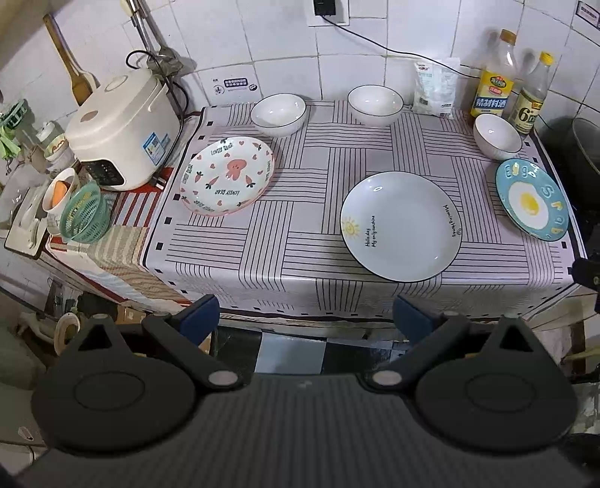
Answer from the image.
1. Give a pixel on the egg plate, and its distance along the optical axis in centimeters.
531,199, 46 centimetres
2. Does the photo show a pink plate? True or false?
true
3. Find the sun plate and give the pixel.
401,227
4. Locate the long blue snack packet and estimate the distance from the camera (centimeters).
long blue snack packet not found
